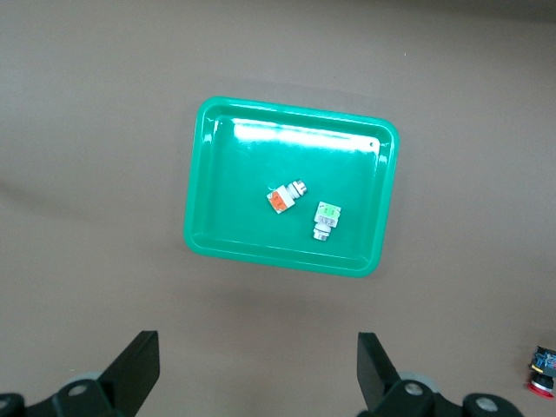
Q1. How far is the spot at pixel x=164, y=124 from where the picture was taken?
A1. 22.8 inches

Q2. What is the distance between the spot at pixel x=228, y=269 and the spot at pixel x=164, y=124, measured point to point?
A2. 10.8 inches

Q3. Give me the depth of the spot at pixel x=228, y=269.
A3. 23.6 inches

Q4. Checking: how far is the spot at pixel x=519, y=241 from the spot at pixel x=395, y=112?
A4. 12.2 inches

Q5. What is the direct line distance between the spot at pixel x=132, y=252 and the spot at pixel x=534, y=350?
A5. 29.1 inches

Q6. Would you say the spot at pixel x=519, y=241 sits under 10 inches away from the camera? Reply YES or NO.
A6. NO

